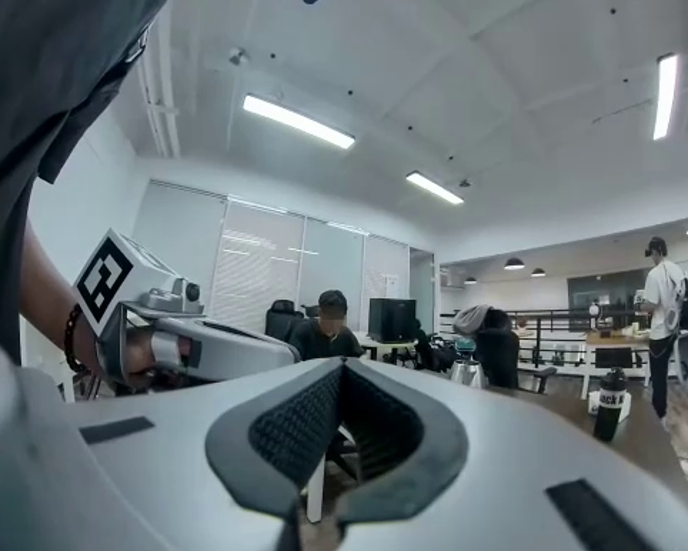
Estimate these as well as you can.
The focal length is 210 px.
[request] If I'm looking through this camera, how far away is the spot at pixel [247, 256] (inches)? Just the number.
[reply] 104.0
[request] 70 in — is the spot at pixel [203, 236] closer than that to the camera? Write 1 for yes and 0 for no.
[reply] 0
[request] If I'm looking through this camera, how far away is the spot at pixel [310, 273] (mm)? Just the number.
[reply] 3069
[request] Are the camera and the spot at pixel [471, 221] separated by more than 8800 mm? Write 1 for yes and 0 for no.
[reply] 0
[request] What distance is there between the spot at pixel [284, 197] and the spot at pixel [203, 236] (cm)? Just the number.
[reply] 123.3
